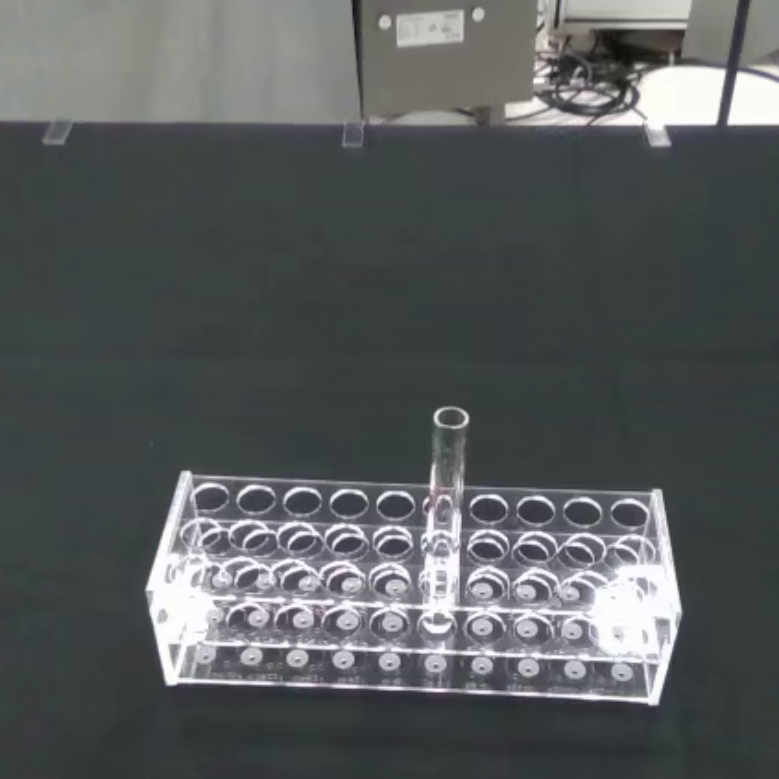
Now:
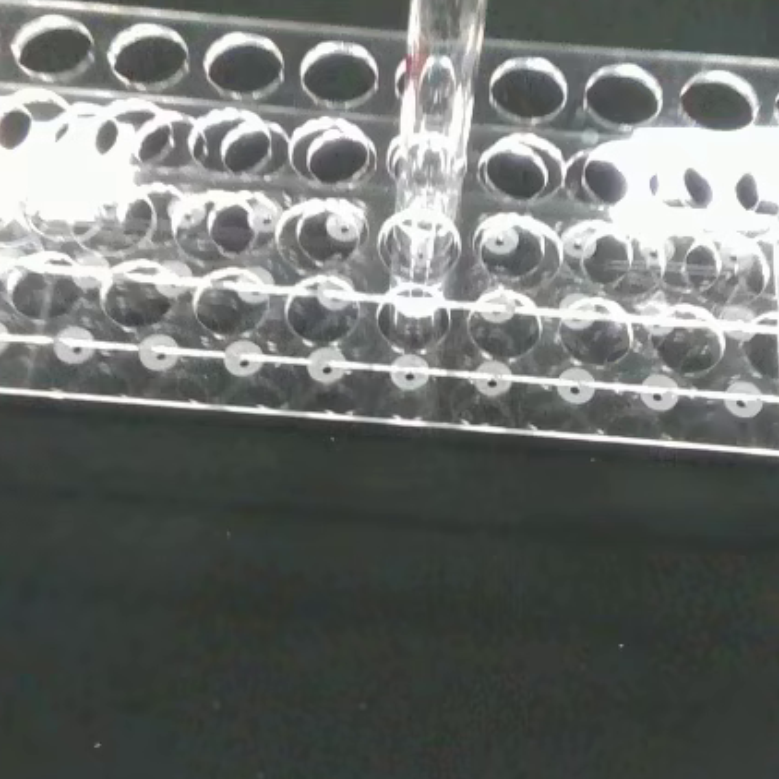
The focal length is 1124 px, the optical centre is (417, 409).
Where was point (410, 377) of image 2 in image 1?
[436, 666]
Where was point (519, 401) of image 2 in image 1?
[497, 676]
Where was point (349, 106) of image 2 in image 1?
[400, 519]
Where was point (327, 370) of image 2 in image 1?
[390, 664]
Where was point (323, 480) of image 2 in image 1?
[390, 724]
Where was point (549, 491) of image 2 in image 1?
[517, 726]
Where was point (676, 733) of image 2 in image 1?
out of view
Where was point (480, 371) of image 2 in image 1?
[475, 651]
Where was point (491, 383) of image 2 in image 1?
[481, 665]
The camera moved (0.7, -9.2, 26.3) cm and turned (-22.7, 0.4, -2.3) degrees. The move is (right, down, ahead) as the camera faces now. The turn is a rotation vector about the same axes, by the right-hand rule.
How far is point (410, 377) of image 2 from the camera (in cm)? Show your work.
In image 1: (436, 666)
Lens distortion: small
Corrected for the turn = (436, 666) rotated by (22.7, -0.4, 2.3) degrees = (427, 215)
Shift in y = 215 - 377 = -162 px
Pixels from centre = 215 - 409 = -194 px
Depth = (focal length * move down - pixels from centre * move ahead) / shift = (1124 * (-9.2) - (-194) * 26.3) / (-162) = (-10340.8 - (-5102.2)) / (-162) = -5238.6 / (-162) = 32.3 cm
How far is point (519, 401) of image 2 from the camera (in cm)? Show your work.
In image 1: (497, 676)
Lens distortion: small
Corrected for the turn = (497, 676) rotated by (22.7, -0.4, 2.3) degrees = (486, 227)
Shift in y = 227 - 401 = -174 px
Pixels from centre = 227 - 409 = -182 px
Depth = (focal length * move down - pixels from centre * move ahead) / shift = (1124 * (-9.2) - (-182) * 26.3) / (-174) = (-10340.8 - (-4786.6)) / (-174) = -5554.2 / (-174) = 31.9 cm
